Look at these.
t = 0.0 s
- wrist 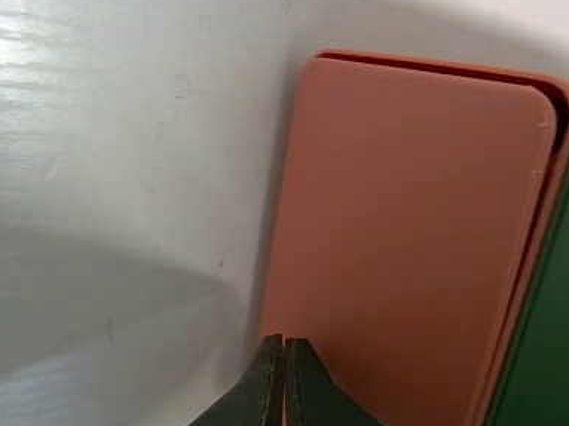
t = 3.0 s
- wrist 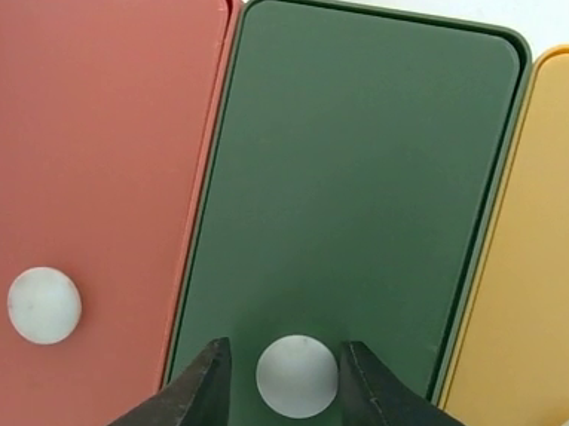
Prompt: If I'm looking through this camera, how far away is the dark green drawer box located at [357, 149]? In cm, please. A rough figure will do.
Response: 14

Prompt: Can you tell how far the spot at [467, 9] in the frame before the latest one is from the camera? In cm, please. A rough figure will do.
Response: 20

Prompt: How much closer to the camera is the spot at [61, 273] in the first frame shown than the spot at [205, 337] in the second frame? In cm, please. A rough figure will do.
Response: 2

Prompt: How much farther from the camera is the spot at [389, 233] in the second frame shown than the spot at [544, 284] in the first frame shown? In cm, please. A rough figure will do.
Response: 3

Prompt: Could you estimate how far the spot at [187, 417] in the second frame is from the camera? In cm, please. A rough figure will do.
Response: 9

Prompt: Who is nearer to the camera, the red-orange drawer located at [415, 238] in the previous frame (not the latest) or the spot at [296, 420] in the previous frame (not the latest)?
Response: spot at [296, 420] in the previous frame (not the latest)

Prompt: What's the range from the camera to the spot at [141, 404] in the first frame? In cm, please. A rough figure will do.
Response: 16

